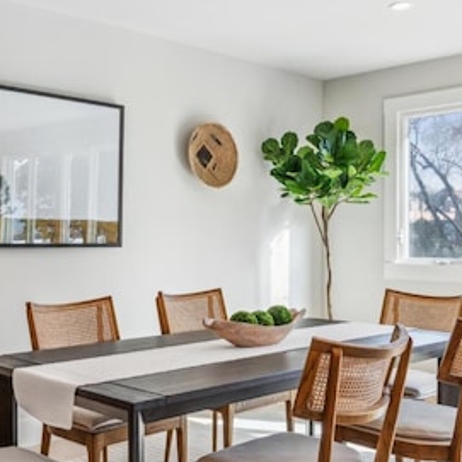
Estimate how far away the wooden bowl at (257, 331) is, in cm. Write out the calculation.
Opposite edges: (204, 324), (303, 315)
Physical size ≈ 37.9 cm
Apparent size = √((303 - 204)² + (324 - 315)²) = 99 px
Focal length ≈ 710 px
Depth = focal length × physical size / apparent size = 710 × 37.9 / 99 = 271.8 cm
